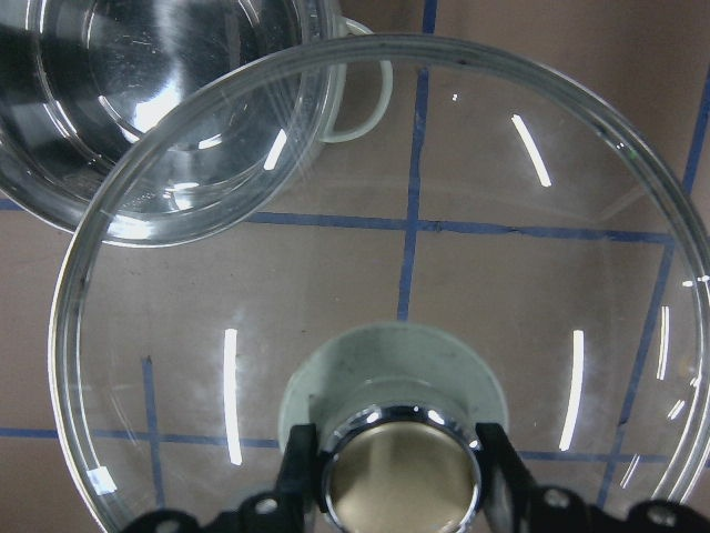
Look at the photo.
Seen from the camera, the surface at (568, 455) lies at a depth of 51 cm.
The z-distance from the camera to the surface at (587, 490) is 50 cm.
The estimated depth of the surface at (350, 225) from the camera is 46 cm.
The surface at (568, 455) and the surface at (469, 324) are 17 cm apart.
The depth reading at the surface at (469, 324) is 48 cm.
